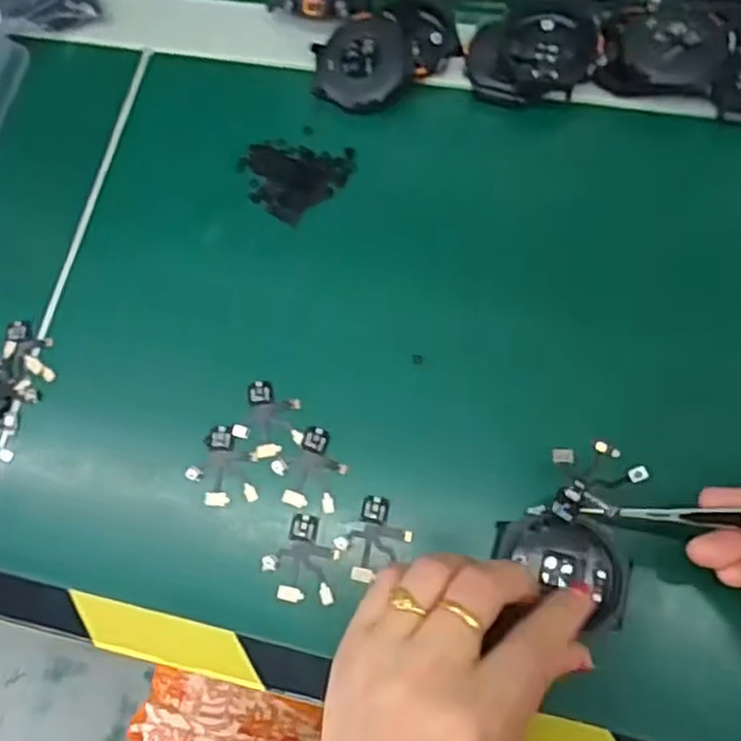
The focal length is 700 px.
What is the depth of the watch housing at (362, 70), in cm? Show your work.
Edge pixels: (315, 64), (412, 64)
Actual span: about 5.1 cm
Apparent span = 412 - 315 = 97 px
Depth = focal length * actual span / apparent span = 700 * 5.1 / 97 = 36.8 cm
